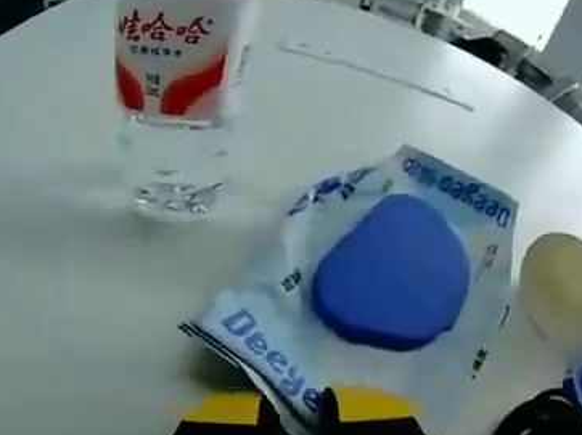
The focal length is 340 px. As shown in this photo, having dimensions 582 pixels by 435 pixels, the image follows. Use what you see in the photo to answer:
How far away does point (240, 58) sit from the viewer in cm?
11.8

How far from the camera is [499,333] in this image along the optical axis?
6.64 inches

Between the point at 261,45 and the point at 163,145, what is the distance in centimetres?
31.4

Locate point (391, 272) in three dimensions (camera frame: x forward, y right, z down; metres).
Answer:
(0.165, 0.051, 0.027)

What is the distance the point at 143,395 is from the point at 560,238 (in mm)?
240

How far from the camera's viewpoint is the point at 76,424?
3.52 inches

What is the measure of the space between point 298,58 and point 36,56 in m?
0.317

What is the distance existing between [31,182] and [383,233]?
0.210 m

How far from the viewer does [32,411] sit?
85 mm

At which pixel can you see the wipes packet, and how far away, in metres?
(401,275), 0.165 metres

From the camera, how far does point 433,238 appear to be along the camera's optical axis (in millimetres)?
189

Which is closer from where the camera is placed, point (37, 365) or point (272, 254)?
point (37, 365)

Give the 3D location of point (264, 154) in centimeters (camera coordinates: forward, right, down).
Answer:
(22.5, -1.7, -4.2)

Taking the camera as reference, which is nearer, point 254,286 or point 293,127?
point 254,286

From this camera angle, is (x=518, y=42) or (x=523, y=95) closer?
(x=523, y=95)

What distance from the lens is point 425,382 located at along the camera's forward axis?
0.430ft

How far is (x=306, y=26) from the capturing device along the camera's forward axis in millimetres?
517

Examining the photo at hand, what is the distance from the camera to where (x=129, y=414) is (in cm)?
9.9
